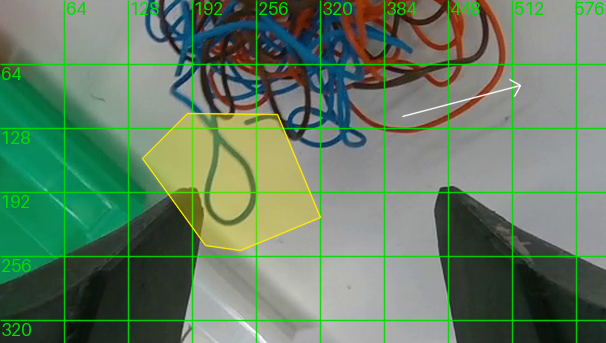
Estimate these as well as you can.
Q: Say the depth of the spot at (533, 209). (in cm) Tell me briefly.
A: Estimated at 20.1 centimeters.
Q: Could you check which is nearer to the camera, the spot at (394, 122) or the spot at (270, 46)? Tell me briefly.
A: Looks like the spot at (270, 46).
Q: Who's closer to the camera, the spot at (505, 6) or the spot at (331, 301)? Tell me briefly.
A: Looks like the spot at (505, 6).
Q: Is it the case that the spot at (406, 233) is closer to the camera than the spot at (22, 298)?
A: no
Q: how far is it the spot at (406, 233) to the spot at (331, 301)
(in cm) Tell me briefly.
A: About 7.6 centimeters.
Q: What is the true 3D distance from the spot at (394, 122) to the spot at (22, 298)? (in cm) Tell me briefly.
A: Close to 15.5 centimeters.
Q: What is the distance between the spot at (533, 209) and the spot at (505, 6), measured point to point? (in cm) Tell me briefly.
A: The distance is about 8.2 centimeters.
